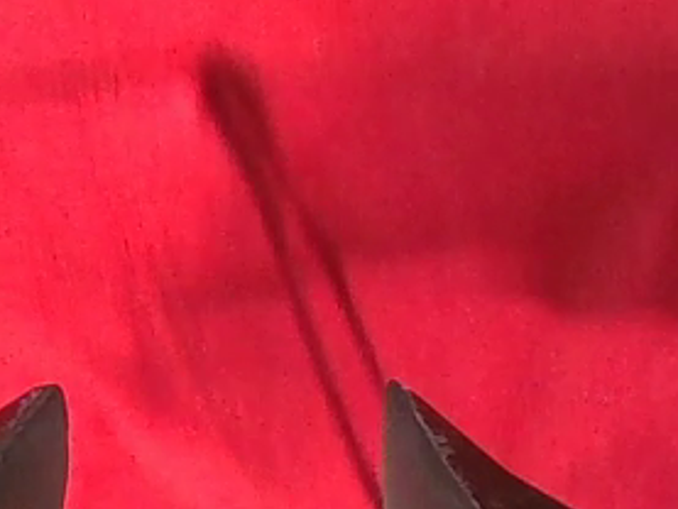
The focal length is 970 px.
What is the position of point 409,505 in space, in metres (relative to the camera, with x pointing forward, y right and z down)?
(0.118, 0.009, 0.031)

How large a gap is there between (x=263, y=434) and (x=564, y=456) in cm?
6.2

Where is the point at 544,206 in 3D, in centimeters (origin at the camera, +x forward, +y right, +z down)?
(17.2, 3.5, -0.8)

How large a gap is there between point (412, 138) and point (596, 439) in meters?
0.072

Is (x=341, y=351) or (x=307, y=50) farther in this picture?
(x=341, y=351)

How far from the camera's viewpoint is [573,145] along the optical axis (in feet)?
0.542

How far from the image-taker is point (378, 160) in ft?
0.569

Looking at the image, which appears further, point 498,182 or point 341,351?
point 341,351

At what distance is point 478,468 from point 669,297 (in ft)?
0.261

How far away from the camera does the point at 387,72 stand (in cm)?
16.6

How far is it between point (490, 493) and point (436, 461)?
1.0 centimetres

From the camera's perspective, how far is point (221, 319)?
0.635 ft

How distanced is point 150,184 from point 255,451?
6.5 centimetres

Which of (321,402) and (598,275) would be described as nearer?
(598,275)

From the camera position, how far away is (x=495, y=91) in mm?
164

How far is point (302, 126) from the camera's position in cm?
17.2

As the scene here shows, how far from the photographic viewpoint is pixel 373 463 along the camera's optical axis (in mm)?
205

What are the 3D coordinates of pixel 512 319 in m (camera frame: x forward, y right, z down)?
(0.184, 0.032, 0.012)

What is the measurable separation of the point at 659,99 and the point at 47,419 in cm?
10.7

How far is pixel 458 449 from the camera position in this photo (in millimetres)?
116

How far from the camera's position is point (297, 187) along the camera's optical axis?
0.581 ft
